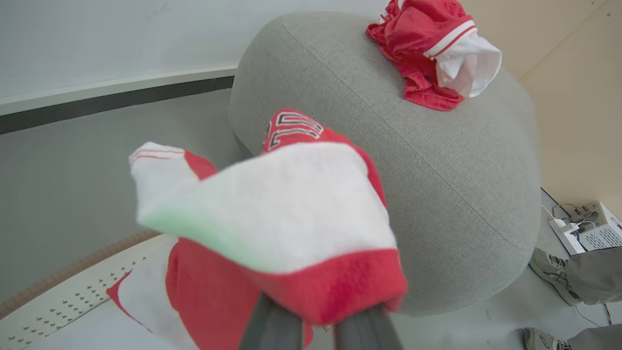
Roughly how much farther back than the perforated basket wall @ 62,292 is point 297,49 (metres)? 0.111 metres
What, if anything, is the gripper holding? A red and white cloth item
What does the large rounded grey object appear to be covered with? Grey woven fabric
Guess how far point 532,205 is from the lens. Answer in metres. 0.330 metres
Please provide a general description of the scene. A gripper is in the foreground with a red and white piece of fabric, above a pale container with a perforated side. Behind it, a large rounded grey seat stands on a grey floor with another red and white cloth item resting on top. At the right edge, a person's shoes and trouser legs are visible near a white power strip with cables.
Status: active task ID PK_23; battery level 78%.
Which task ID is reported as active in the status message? The active task ID is PK_23.
